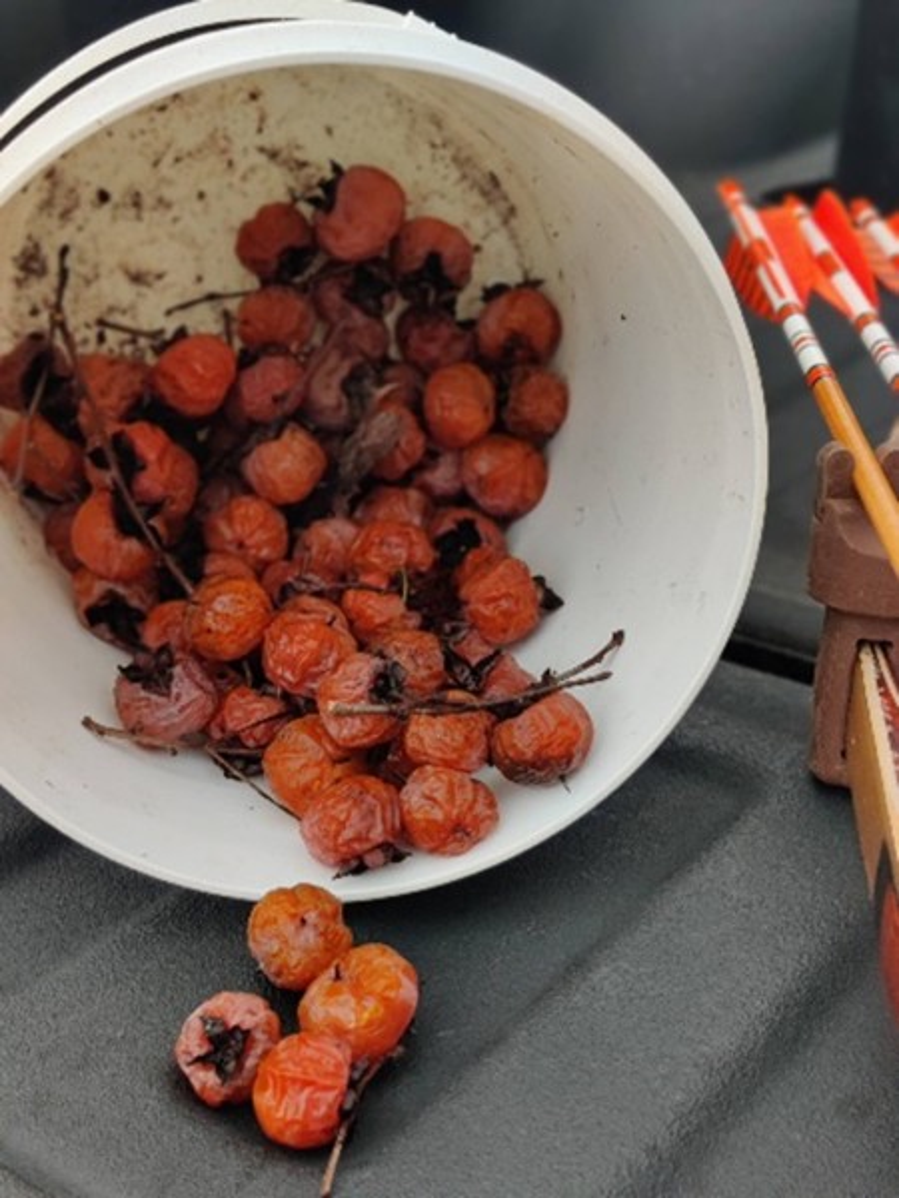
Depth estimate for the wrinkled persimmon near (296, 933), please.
Looks like 73.6 centimeters.
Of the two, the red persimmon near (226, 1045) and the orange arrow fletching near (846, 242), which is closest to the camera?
the red persimmon
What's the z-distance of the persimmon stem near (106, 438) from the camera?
Looks like 85.0 centimeters.
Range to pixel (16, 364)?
About 87.4 centimeters.
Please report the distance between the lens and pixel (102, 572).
I'd say 83.7 centimeters.
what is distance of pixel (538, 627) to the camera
85.3 centimeters or so.
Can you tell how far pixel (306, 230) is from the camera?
Depth: 91.5 centimeters.
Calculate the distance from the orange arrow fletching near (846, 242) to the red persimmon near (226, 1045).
Just about 47.4 centimeters.
